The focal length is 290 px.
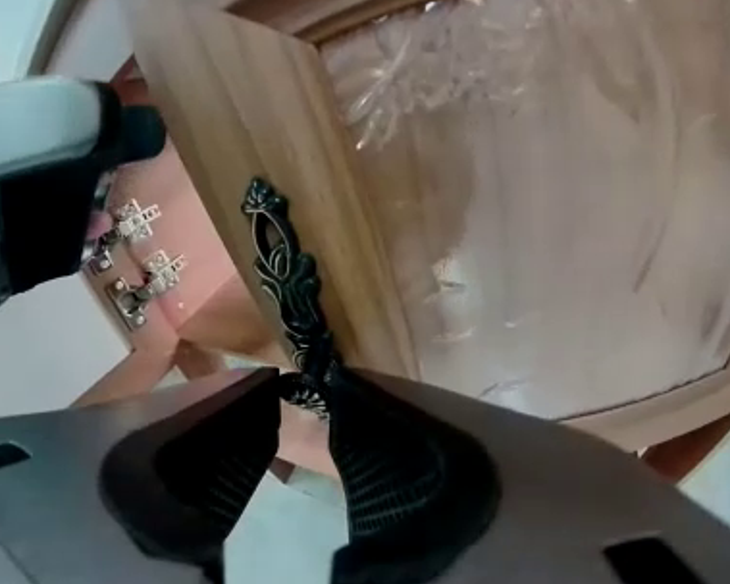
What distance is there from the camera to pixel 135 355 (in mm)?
272

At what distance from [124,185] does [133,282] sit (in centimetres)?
11.8

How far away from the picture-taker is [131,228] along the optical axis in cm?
25.6

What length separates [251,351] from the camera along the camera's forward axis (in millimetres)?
284

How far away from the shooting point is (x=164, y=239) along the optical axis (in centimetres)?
30.7

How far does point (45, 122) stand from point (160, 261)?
0.306m

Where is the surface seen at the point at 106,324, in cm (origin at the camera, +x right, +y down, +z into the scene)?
(-26.9, 5.0, 23.8)

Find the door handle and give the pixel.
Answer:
(276, 261)

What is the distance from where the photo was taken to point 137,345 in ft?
0.892

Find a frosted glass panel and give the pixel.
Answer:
(594,130)

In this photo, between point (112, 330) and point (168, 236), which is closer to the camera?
point (112, 330)

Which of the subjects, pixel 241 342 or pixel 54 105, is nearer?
pixel 54 105

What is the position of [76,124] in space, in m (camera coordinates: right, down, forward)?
(-0.083, -0.045, 0.048)

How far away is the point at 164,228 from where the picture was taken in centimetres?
30.5

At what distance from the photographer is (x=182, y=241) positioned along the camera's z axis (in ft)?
1.093

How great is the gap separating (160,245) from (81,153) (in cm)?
30.1

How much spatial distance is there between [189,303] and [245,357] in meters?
0.146

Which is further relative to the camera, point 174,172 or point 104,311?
point 174,172

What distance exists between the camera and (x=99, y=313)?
0.230 metres
